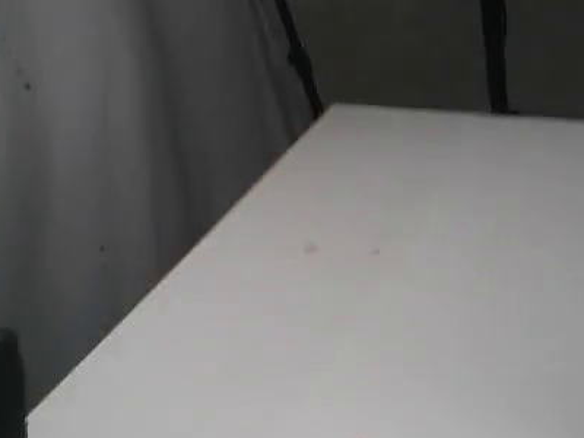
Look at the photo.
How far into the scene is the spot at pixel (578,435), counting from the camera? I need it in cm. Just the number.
50.8
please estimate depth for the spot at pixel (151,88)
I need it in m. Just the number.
1.152
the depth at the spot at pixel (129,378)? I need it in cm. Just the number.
67.9
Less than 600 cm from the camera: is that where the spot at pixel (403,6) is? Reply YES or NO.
YES.
